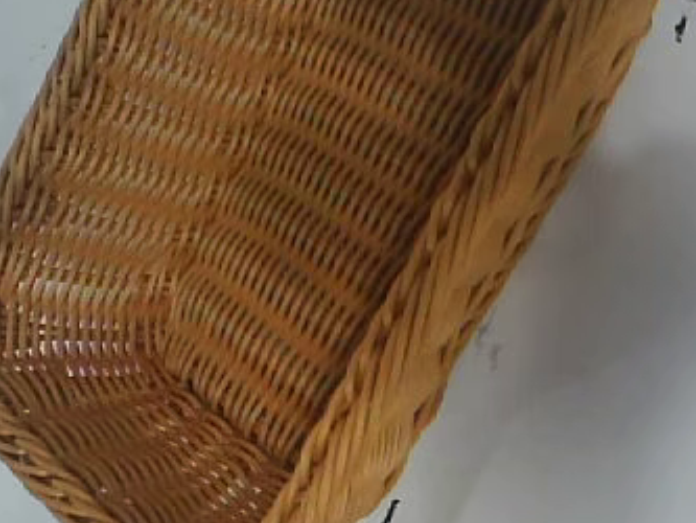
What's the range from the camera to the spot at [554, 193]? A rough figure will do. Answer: Depth: 34 cm.
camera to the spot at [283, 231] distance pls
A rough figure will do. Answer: Close to 41 cm.
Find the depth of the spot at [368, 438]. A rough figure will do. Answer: 30 cm, roughly.
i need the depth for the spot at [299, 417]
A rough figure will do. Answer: Roughly 39 cm.
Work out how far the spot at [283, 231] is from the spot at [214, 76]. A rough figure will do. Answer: About 6 cm apart.
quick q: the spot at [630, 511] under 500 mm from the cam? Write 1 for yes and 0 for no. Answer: 1
